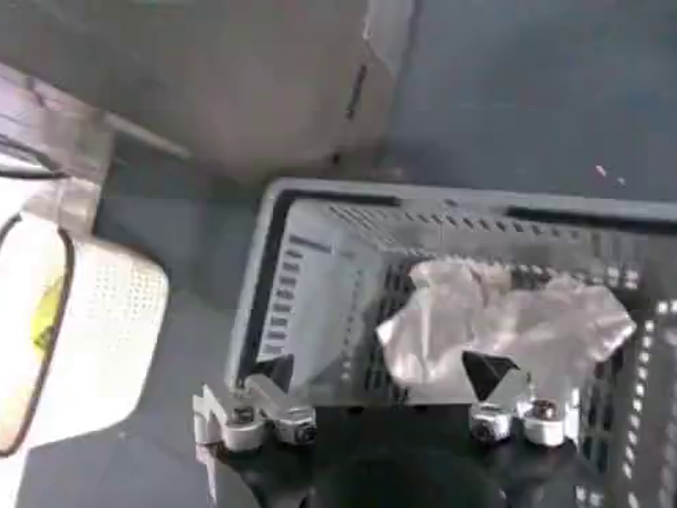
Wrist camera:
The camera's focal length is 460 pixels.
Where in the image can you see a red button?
Not in the image.
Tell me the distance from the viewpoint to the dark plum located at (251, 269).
Not in the image.
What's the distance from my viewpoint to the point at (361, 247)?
62.9 cm.
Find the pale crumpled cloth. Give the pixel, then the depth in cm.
(499, 323), 54.0 cm
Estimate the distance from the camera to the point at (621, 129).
52.5 cm.
